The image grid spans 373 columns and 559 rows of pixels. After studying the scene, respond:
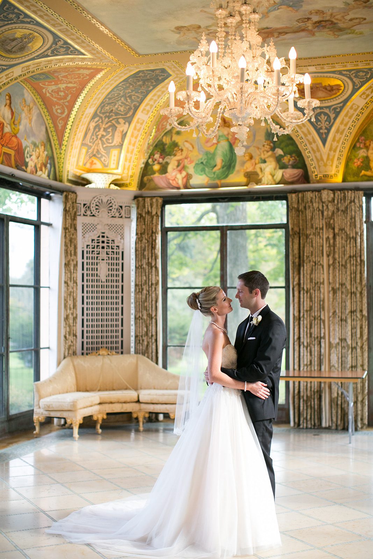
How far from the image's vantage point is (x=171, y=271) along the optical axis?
33.4 ft

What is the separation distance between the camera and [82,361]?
927 centimetres

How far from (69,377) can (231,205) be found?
3.71 meters

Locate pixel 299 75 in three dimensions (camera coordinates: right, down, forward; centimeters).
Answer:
(96, -174, 522)

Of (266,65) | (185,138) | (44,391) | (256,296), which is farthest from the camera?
(185,138)

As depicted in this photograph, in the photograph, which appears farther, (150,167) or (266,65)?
(150,167)

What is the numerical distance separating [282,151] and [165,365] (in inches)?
155

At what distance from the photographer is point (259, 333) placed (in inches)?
180

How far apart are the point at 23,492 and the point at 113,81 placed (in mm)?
5551

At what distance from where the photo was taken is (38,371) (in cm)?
934

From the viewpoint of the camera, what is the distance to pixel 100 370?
9.30 m

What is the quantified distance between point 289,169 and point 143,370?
3878mm

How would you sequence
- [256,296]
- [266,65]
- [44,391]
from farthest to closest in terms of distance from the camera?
1. [44,391]
2. [266,65]
3. [256,296]

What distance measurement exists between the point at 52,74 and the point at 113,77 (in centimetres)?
82

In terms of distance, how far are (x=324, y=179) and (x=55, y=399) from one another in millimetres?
5177

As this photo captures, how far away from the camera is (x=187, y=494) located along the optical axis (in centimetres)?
435

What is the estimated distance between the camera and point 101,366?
932 cm

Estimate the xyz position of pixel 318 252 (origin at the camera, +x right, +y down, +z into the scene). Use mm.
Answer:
(2012, -411, 9328)

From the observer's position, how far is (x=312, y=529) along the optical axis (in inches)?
189

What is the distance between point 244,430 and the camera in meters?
4.46

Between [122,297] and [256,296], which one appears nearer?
[256,296]

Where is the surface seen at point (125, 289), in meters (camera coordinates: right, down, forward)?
(-0.97, 0.15, 9.84)

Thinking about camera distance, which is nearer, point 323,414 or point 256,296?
point 256,296
